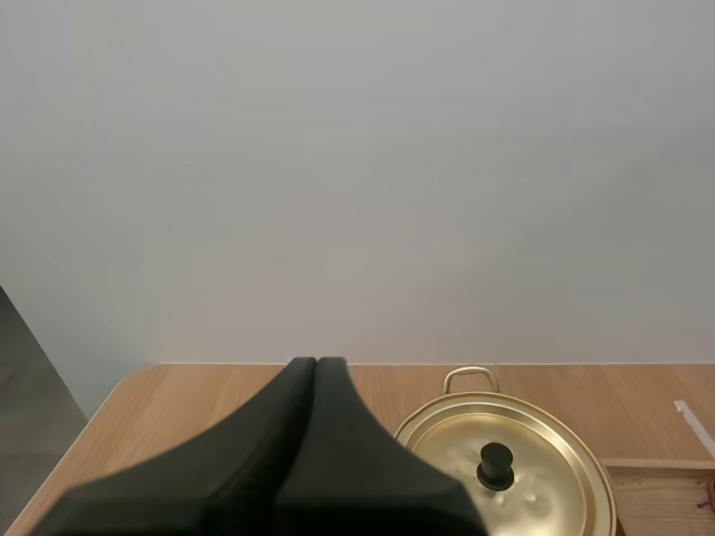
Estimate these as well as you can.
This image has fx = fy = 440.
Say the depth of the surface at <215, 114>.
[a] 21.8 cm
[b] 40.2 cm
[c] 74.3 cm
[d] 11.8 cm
b
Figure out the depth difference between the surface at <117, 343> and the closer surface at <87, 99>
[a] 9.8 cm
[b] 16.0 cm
b
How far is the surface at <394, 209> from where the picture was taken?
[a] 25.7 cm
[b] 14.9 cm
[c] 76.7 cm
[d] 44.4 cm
d
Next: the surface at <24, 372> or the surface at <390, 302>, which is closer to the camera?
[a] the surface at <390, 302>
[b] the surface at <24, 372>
a
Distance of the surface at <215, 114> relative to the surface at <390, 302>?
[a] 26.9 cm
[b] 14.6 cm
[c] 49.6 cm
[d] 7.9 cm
a
